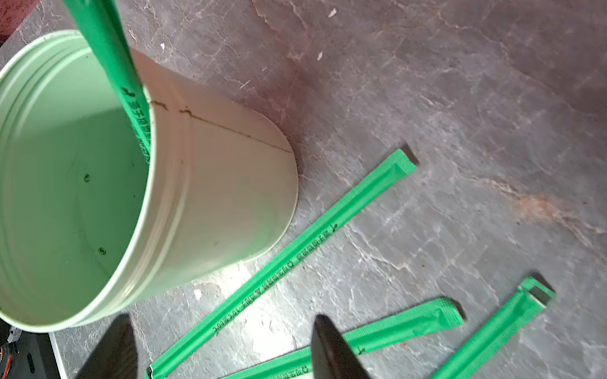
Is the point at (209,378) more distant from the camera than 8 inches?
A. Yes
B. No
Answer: A
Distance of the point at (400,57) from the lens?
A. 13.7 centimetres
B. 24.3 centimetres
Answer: B
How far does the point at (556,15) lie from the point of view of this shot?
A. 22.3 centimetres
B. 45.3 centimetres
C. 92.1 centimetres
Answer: A
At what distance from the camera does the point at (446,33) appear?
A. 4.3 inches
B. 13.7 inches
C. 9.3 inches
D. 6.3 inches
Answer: C
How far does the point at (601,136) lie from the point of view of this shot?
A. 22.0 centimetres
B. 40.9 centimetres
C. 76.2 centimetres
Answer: A
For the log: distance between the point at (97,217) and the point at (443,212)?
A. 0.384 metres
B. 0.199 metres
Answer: B
